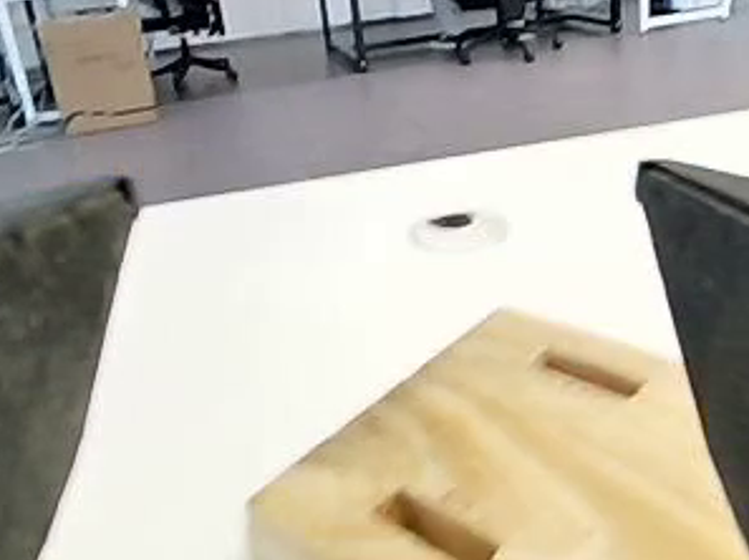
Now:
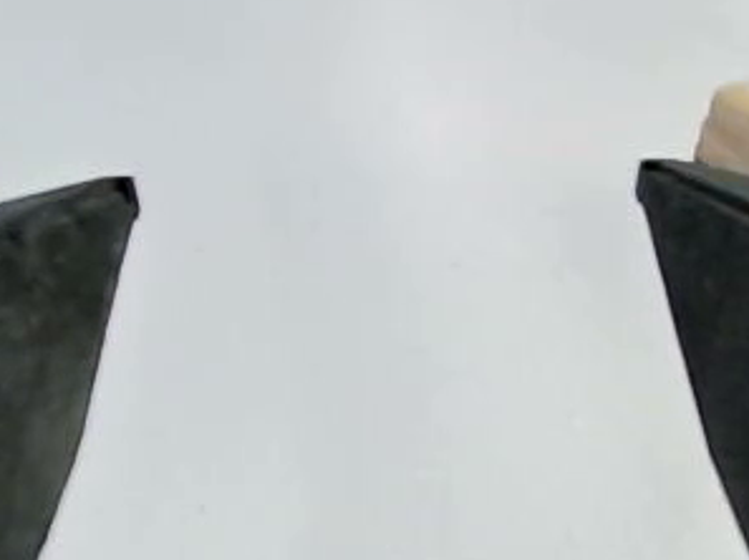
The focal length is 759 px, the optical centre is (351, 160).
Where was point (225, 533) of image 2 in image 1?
out of view
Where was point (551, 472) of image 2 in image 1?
out of view
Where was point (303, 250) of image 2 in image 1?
[225, 522]
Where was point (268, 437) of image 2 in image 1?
out of view
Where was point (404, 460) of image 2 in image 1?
out of view
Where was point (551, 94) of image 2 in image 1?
hidden
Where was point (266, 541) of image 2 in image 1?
out of view
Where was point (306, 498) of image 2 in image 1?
out of view
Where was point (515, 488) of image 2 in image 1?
out of view
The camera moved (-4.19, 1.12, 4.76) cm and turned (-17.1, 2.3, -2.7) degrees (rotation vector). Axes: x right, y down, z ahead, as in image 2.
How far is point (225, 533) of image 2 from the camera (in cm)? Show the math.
Same point in image 1: out of view, so can't triangulate
Estimated depth: about 15.9 cm
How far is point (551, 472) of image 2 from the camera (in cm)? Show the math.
Same point in image 1: out of view, so can't triangulate
Estimated depth: about 16.6 cm
